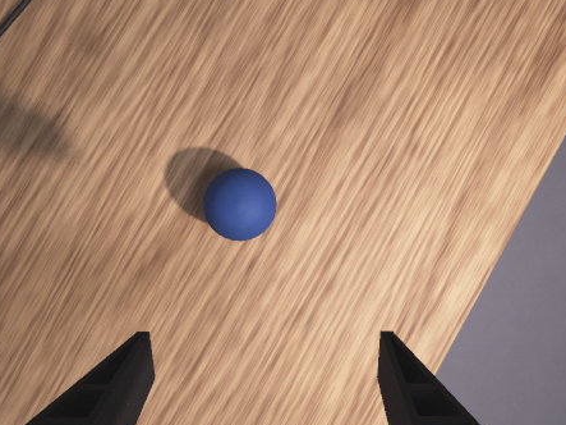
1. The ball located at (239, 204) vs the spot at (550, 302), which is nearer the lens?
the ball located at (239, 204)
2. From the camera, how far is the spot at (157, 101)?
roughly 0.271 m
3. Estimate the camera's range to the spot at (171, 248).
roughly 0.274 m
